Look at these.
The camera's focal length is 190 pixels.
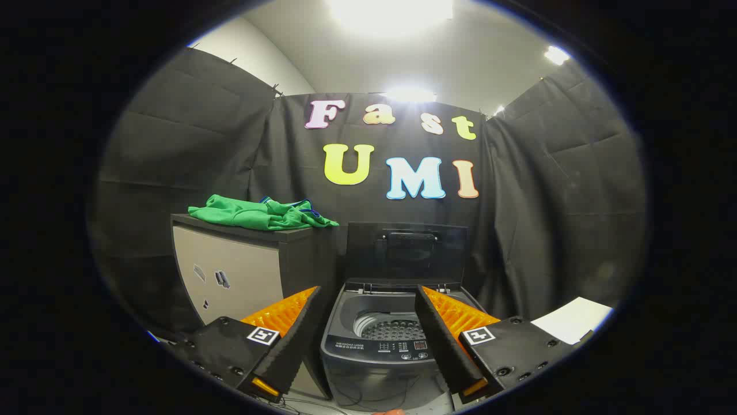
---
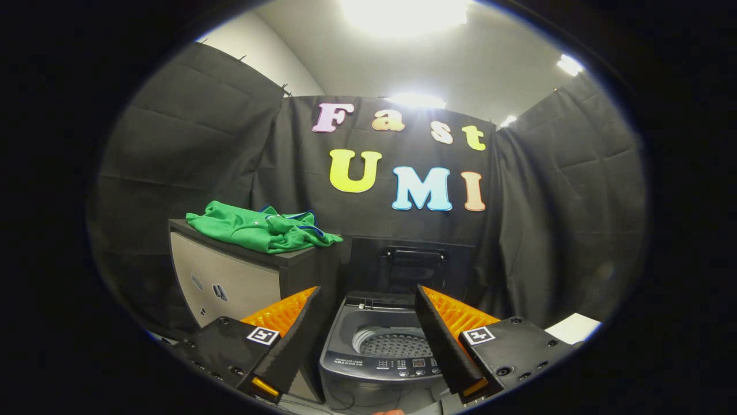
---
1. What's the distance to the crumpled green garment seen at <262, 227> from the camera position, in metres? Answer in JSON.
{"estimate_m": 0.271}
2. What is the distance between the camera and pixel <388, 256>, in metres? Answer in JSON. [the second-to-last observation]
{"estimate_m": 0.526}
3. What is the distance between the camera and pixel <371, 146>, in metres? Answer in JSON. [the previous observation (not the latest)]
{"estimate_m": 1.166}
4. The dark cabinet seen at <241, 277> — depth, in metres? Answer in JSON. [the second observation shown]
{"estimate_m": 0.233}
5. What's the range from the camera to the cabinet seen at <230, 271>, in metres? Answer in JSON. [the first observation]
{"estimate_m": 0.265}
